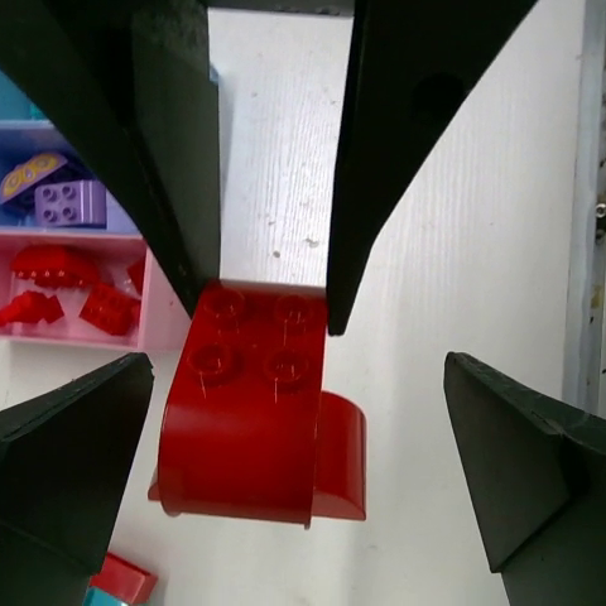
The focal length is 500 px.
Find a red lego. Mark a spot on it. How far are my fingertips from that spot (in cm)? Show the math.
Where the fingertips would meet: pixel (293, 363), depth ≈ 14.9 cm
Red lego: pixel (254, 447), depth ≈ 9.9 cm
Ahead = object depth − fingertip depth = 9.9 − 14.9 = -5.0 cm
Right of the fingertips ≈ -0.6 cm
Down from the fingertips ≈ 1.1 cm
Straight-line distance = √(ahead² + right² + down²) = √((-5.0)² + (-0.6)² + 1.1²) = 5.2 cm
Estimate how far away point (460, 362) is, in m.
0.136
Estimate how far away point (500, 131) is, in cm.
35.2
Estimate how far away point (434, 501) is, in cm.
33.8
